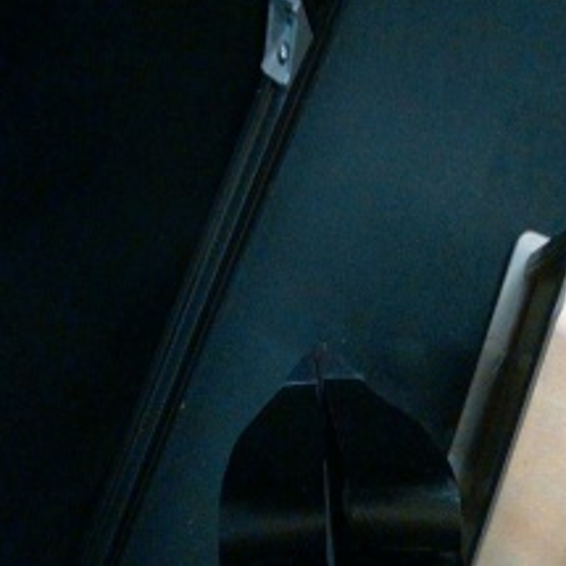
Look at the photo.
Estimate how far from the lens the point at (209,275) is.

308 mm

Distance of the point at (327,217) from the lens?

304 mm

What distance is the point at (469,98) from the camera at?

285 mm

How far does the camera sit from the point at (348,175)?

303 mm

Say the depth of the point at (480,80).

285 mm

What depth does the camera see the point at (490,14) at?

288 mm

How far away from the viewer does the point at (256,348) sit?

309 mm

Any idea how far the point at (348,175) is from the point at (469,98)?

91 mm

